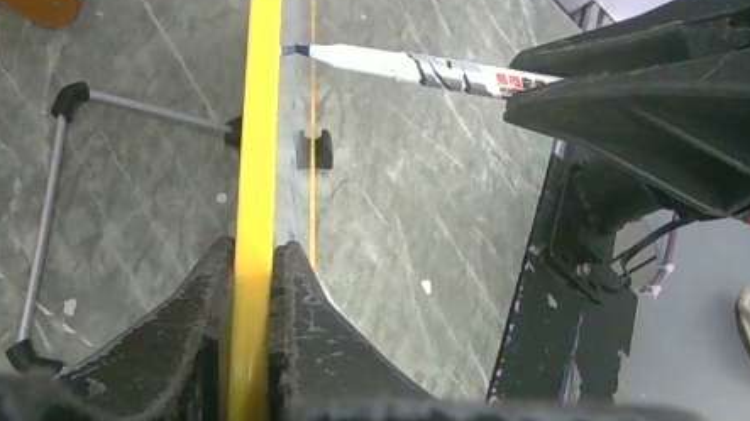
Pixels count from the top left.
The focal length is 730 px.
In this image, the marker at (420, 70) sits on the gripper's right.
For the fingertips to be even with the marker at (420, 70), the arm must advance 0.094 m.
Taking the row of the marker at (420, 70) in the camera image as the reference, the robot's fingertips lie below it.
